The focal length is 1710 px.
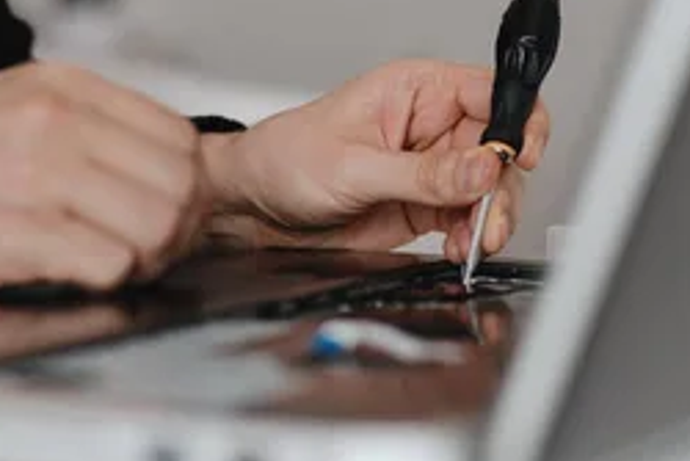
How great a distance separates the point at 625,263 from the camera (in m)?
0.38

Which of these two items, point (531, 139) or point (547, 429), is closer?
point (547, 429)

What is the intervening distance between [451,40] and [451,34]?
0.01m

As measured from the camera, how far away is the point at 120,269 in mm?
612

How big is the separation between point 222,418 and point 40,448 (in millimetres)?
52

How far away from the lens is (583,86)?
2674 millimetres

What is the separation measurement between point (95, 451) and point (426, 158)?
420 mm

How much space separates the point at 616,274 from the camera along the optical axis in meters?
0.38

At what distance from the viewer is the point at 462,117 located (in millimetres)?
942

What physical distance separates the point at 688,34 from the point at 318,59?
2.63 meters

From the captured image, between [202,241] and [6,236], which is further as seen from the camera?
[202,241]

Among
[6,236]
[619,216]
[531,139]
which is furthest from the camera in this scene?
[531,139]

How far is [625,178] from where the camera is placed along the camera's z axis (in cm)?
37

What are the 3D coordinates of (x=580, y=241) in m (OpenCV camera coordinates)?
(0.05, 0.00, 0.38)

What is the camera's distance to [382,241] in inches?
37.2

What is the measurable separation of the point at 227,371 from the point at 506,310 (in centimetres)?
19

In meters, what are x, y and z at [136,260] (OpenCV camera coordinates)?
(-0.08, 0.01, 0.63)

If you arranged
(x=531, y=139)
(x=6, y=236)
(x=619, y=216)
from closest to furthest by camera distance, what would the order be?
(x=619, y=216) → (x=6, y=236) → (x=531, y=139)

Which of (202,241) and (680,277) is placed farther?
(202,241)

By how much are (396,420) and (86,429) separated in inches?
3.0

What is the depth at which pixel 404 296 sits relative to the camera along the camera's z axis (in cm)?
66

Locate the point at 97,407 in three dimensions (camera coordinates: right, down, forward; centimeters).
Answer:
(-6, 4, 42)

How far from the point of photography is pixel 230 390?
0.45 m
